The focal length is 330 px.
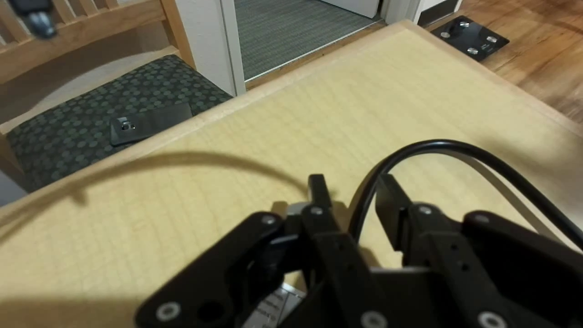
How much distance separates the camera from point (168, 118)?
62.8 centimetres

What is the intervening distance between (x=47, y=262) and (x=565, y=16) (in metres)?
2.311

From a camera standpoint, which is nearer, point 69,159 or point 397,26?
point 397,26

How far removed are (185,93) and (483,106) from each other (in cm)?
56.8

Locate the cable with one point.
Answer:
(444, 145)

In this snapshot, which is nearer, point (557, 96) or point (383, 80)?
point (383, 80)

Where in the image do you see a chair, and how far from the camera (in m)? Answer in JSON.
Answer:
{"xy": [87, 120], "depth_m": 0.628}

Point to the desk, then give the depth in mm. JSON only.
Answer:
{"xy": [387, 91], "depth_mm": 269}

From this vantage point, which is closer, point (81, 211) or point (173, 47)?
point (81, 211)

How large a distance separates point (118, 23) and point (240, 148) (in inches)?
25.68

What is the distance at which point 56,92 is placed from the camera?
724mm

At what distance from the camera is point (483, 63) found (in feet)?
4.872

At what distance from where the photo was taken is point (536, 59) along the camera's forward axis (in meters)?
1.506

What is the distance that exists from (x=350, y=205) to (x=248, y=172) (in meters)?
0.070

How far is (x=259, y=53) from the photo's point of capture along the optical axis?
149.6 cm

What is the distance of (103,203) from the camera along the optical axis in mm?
206

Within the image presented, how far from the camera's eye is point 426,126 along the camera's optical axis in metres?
0.247

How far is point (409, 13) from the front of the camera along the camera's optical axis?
5.051 feet

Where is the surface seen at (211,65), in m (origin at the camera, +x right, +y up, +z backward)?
(-0.253, 0.306, -1.029)

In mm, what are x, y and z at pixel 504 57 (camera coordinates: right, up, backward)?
(954, 487, -1512)
